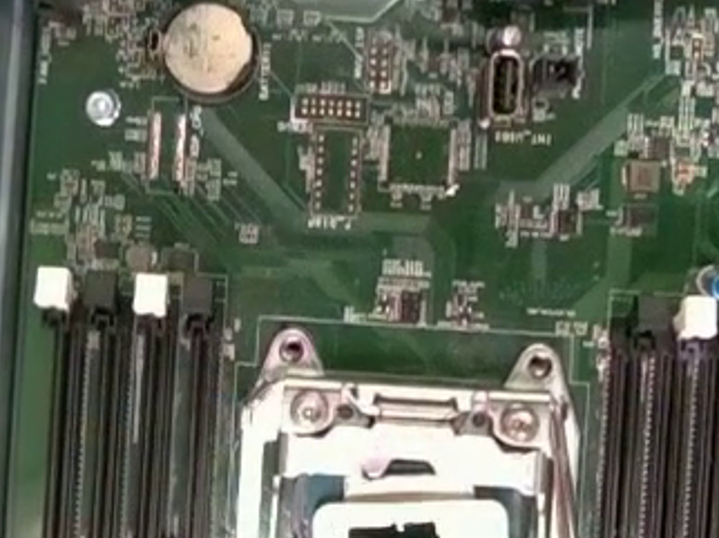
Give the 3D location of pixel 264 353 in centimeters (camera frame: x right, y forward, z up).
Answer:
(-2.1, 20.2, -1.9)

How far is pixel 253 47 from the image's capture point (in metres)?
0.20

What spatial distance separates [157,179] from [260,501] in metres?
0.08

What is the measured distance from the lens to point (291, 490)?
200 mm

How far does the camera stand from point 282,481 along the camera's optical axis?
0.655ft

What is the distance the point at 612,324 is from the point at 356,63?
8.3 centimetres

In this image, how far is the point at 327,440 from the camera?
198 mm

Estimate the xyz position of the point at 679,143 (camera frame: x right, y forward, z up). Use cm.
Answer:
(7.3, 20.1, 2.9)

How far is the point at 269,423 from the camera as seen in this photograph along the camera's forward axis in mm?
200

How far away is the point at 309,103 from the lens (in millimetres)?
199

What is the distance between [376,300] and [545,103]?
0.193 ft

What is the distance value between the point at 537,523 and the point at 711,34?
117mm

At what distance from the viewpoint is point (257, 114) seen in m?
0.20

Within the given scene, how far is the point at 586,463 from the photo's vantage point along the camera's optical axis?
0.20 m

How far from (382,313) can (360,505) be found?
0.04m

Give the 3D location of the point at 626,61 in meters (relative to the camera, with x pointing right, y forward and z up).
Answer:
(0.061, 0.200, 0.047)

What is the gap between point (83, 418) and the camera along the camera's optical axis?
7.85 inches
